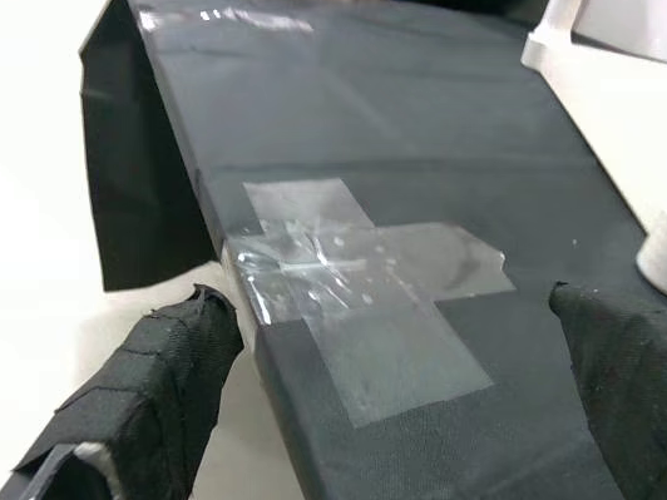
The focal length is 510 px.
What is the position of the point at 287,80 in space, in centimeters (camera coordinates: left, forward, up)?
(3.6, 42.1, 13.7)

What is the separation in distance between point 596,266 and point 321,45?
369 mm

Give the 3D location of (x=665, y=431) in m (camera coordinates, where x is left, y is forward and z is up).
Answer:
(-0.046, 0.067, -0.025)

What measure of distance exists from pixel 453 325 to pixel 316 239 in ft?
0.254

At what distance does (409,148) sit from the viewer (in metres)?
0.348

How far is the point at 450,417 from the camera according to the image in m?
0.169

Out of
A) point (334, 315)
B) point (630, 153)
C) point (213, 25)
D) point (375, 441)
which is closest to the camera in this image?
point (375, 441)

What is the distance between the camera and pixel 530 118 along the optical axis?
44.7cm

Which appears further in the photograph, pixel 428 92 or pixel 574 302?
pixel 428 92

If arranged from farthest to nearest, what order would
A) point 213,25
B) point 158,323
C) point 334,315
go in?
point 213,25 → point 334,315 → point 158,323

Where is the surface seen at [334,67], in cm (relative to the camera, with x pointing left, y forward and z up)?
(-0.1, 46.5, 16.4)

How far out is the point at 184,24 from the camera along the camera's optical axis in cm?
50.3

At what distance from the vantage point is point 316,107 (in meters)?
0.383

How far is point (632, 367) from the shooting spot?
76mm

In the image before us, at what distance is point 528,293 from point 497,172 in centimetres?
13.2

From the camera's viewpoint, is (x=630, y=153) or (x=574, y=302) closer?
(x=574, y=302)

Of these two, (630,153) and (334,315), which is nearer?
(334,315)

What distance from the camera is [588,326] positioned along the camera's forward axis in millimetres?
89

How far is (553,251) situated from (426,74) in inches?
11.52

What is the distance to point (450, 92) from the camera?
470 millimetres

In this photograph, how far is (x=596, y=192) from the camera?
343 mm
